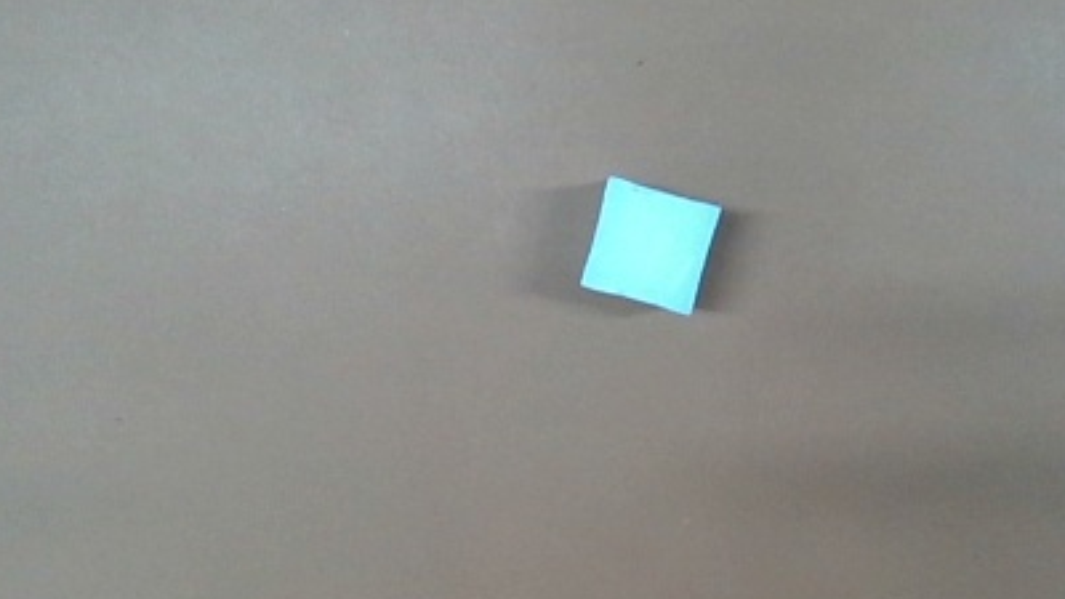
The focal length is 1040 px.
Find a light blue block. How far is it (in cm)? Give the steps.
Location: (653, 238)
Edge pixels: (635, 299), (665, 191)
Size in the image = √((665 − 635)² + (299 − 191)²) = 112 px
True size ≈ 5.8 cm
Distance from the camera = focal length × true size ÷ size in the image = 1040 × 5.8 ÷ 112 = 53.9 cm
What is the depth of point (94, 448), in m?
0.628
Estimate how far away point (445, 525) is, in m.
0.632
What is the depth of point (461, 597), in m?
0.641
